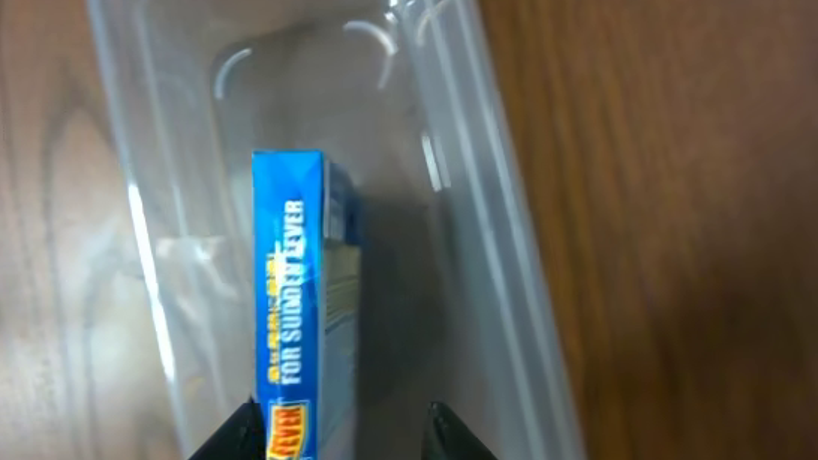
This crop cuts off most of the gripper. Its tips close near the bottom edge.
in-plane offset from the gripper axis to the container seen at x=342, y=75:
Left: 0.2 cm; up: 5.4 cm.
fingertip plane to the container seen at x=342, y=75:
21.1 cm.
